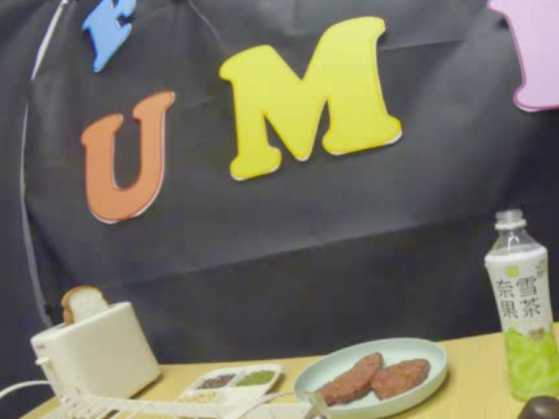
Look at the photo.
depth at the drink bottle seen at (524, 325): 31 centimetres
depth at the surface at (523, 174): 62 centimetres
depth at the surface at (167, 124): 93 centimetres
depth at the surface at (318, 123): 79 centimetres
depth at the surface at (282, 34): 84 centimetres
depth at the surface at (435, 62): 71 centimetres
